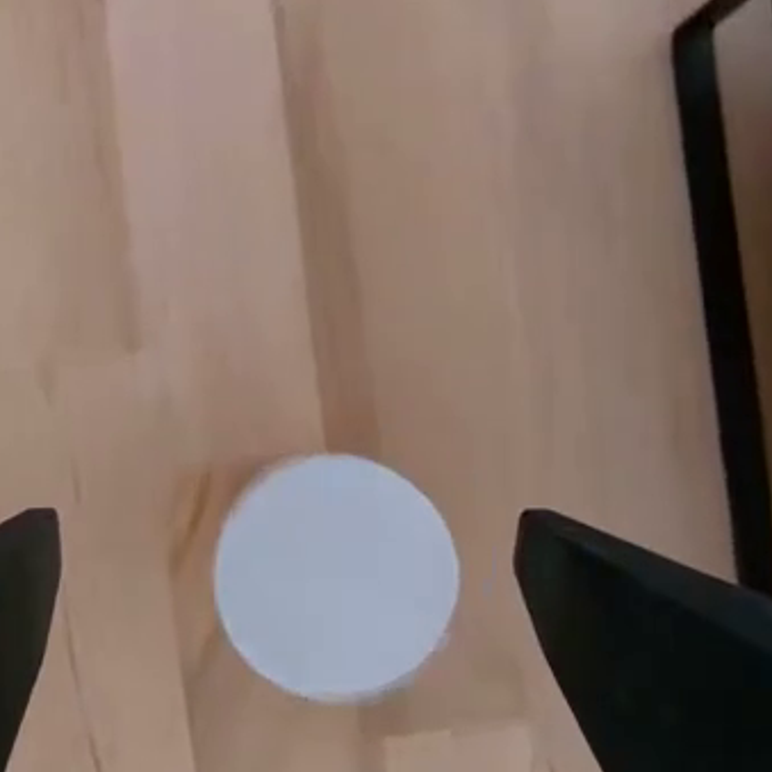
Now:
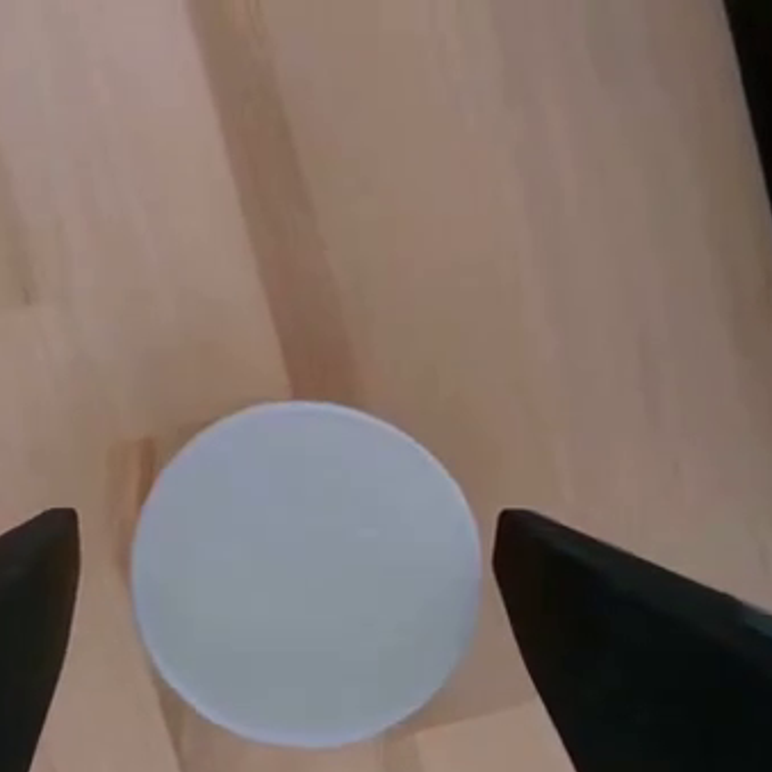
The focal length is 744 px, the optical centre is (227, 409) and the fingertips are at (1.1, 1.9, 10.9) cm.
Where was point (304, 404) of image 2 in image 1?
[342, 456]
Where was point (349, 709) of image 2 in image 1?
[355, 673]
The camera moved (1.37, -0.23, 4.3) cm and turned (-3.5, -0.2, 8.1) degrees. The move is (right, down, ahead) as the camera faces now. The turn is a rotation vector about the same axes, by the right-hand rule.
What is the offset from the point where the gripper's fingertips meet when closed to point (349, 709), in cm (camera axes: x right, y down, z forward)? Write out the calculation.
Match in image 1: (355, 673)
Lens distortion: small
With the camera's turn undone = (355, 673) rotated by (3.5, 0.2, -8.1) degrees = (387, 603)
Disparity in y = 603 - 709 = -106 px
Pixels from centre = 603 - 409 = 194 px
Depth = (focal length * move down - pixels from centre * move ahead) / disparity = (744 * (-0.23) - 194 * 4.3) / (-106) = (-171.12 - 834.2) / (-106) = -1005.32 / (-106) = 9.5 cm
Right of the camera = (x - centre x) * depth / focal length = (349 - 227) * 9.5 / 744 = 1.6 cm
Down from the camera = (y - centre y) * depth / focal length = (709 - 409) * 9.5 / 744 = 3.8 cm
Offset = (right, down, depth) - fingertips = (1.6, 3.8, 9.5) - (1.1, 1.9, 10.9) = (0.5, 1.9, -1.4) cm
Between the fingers? maybe
